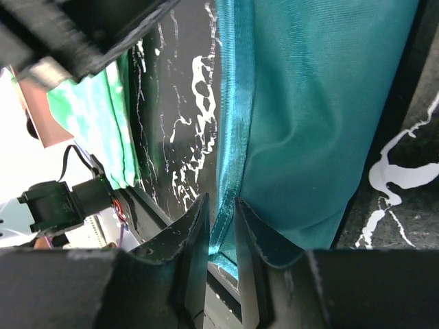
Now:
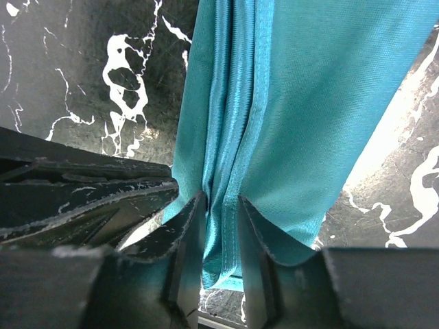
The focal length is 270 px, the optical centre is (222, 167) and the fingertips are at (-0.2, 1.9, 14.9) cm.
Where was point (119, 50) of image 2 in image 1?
[198, 68]
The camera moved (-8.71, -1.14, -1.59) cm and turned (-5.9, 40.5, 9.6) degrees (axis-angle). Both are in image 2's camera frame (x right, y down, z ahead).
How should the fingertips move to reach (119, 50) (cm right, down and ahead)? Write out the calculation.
Match in image 1: (198, 68)
Lens distortion: small
Corrected for the turn = (198, 68) rotated by (5.9, -40.5, -9.6) degrees = (-98, 8)
Shift in x = -98 - 119 = -217 px
Pixels from centre = -98 - 222 = -320 px
Depth = (focal length * move right - pixels from centre * move ahead) / shift = (270 * (-8.71) - (-320) * (-1.59)) / (-217) = (-2351.7 - 508.8) / (-217) = -2860.5 / (-217) = 13.2 cm
Right of the camera = (x - centre x) * depth / focal length = (119 - 222) * 13.2 / 270 = -5.0 cm
Down from the camera = (y - centre y) * depth / focal length = (50 - 167) * 13.2 / 270 = -5.7 cm
Offset = (right, down, depth) - fingertips = (-5.0, -5.7, 13.2) - (-0.2, 1.9, 14.9) = (-4.8, -7.6, -1.7) cm
Is that point where the fingertips would close? no
